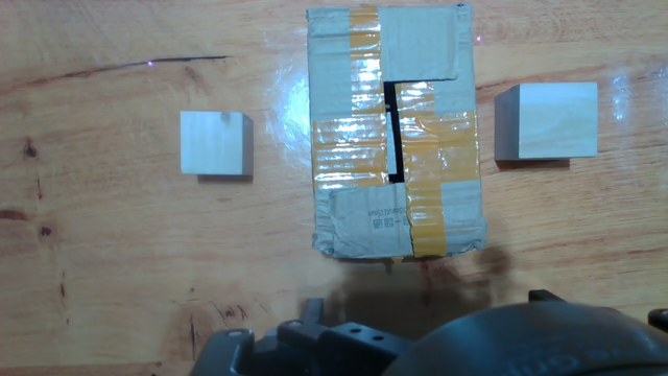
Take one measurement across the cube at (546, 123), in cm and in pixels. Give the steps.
Physical size ~ 5.8 cm
Edges: (546, 83), (546, 158)
Size in the image = 158 - 83 = 75 px
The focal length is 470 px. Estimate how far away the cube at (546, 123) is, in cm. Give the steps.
Depth = focal length * physical size / size in the image = 470 * 5.8 / 75 = 36.3 cm
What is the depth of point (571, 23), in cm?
42.3
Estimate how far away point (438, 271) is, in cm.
42.9
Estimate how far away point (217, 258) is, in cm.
42.8
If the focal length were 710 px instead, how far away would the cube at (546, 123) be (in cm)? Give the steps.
Depth = focal length * physical size / size in the image = 710 * 5.8 / 75 = 54.9 cm
